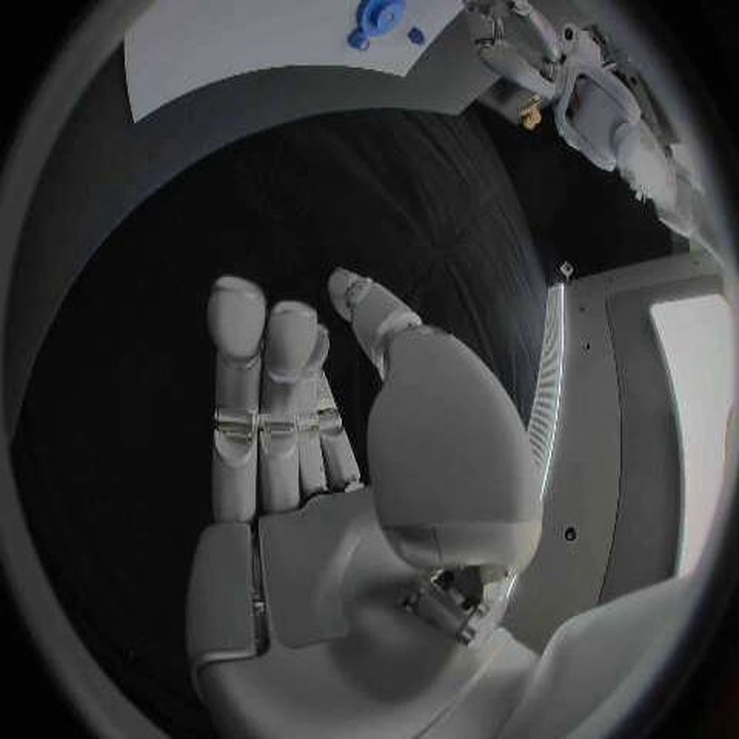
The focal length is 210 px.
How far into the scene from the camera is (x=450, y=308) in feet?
3.019
